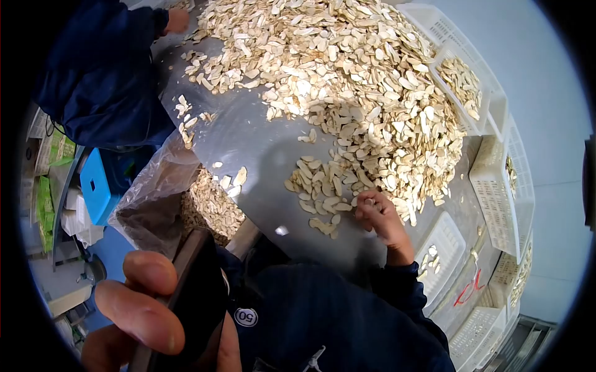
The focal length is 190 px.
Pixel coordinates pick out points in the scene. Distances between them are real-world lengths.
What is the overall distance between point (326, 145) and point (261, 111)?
0.18 m

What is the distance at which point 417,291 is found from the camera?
0.30 metres

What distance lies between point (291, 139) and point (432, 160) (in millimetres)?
334

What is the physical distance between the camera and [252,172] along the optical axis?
1.327 feet

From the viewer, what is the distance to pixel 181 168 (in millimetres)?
629

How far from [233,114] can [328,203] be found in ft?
1.01

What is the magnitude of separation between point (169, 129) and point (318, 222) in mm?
536

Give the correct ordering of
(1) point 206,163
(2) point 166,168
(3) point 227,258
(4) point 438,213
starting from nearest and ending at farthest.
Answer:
(3) point 227,258 → (1) point 206,163 → (4) point 438,213 → (2) point 166,168

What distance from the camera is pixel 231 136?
40.6 centimetres

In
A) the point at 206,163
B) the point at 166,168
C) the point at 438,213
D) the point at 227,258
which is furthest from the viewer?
the point at 166,168

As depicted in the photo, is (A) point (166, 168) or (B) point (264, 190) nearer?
(B) point (264, 190)

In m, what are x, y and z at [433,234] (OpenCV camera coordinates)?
(0.378, 0.153, 0.471)

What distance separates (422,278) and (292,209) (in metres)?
0.46

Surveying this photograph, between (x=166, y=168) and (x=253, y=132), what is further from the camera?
(x=166, y=168)

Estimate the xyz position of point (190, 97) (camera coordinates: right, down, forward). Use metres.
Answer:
(-0.314, -0.230, 0.395)

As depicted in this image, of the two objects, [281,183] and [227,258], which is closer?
[227,258]

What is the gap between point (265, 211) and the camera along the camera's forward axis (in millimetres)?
401

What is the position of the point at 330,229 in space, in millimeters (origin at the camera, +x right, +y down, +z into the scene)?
(50, 103, 418)

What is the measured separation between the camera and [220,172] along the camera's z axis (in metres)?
0.39

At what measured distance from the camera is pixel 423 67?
0.969 ft

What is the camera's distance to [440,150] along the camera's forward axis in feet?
1.24

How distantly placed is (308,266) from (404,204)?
29.0 cm

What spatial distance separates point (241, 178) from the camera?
396 mm
